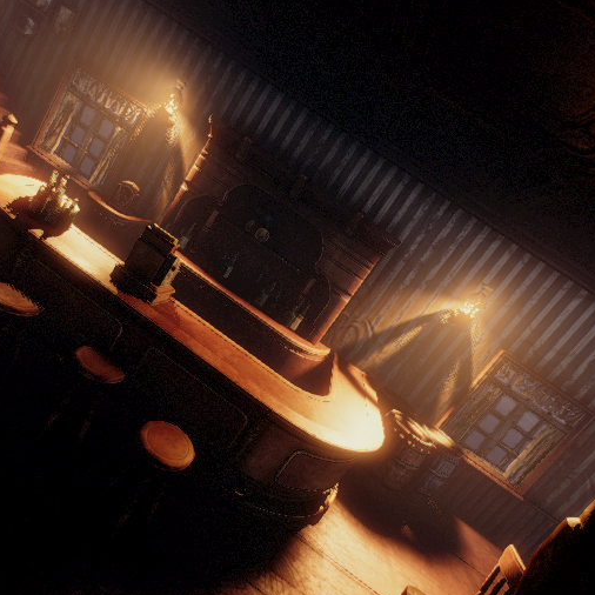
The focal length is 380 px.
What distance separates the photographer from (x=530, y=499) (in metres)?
5.84

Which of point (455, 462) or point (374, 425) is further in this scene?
point (455, 462)

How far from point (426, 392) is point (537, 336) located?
5.70 ft

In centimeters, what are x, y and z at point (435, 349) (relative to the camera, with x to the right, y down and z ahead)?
(206, 79, 576)

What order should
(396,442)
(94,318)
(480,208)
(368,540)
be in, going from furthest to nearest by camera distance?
(480,208)
(396,442)
(368,540)
(94,318)

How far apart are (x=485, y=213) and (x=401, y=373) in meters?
2.59

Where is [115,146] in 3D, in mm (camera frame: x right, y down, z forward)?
(-2955, -2449, 5964)

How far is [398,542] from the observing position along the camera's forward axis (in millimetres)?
4357

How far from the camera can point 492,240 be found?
548cm

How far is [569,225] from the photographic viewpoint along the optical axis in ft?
14.1

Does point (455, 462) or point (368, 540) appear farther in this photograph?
point (455, 462)

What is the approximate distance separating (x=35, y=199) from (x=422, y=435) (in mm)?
5131

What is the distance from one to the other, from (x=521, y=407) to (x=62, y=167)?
321 inches

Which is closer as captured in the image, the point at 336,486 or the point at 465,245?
the point at 336,486

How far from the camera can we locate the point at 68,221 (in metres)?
3.60

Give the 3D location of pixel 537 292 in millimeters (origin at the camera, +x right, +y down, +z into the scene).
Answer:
(3372, -73, 5484)

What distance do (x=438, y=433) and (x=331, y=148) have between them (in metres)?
4.38

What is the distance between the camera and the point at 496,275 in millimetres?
5523

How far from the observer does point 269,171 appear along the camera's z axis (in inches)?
209

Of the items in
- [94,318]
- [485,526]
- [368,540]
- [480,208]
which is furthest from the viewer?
[485,526]

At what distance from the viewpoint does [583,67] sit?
2218 millimetres

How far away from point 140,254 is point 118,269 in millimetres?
262

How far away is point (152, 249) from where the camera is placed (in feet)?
11.0
